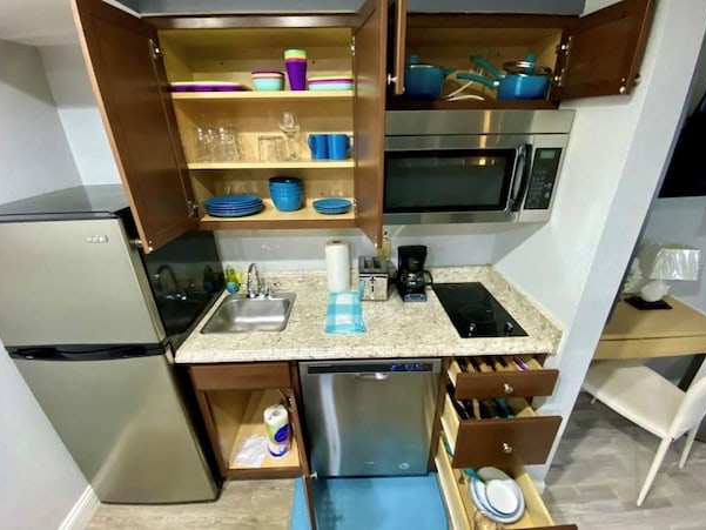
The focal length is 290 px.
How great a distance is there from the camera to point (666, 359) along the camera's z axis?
184cm

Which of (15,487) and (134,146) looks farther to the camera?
(15,487)

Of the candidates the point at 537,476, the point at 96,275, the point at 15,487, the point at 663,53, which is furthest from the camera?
the point at 537,476

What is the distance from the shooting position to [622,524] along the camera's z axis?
133cm

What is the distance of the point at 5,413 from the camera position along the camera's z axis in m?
1.09

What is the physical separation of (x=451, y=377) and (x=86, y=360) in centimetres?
136

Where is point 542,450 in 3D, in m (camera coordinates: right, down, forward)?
(0.71, 0.69, 1.09)

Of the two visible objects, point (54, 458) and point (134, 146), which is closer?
point (134, 146)

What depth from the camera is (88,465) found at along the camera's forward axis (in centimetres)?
130

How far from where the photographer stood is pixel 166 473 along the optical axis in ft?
4.29

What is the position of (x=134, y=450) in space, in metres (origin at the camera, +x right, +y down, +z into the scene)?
(-0.92, 0.78, 1.24)

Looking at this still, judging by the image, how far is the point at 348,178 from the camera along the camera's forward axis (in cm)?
144

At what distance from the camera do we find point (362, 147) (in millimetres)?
1050

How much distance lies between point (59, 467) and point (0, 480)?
0.73 feet

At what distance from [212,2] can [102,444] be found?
1.74 m

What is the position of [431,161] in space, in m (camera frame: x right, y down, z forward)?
(0.29, -0.38, 1.09)

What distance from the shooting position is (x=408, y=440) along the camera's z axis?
1369mm

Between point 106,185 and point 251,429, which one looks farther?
point 251,429

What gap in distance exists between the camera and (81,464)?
129cm

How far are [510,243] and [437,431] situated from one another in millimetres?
971

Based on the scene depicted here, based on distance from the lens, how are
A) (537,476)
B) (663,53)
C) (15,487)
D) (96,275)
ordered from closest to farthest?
(663,53)
(96,275)
(15,487)
(537,476)

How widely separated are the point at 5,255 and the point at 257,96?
3.07 feet

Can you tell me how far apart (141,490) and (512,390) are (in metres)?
1.69
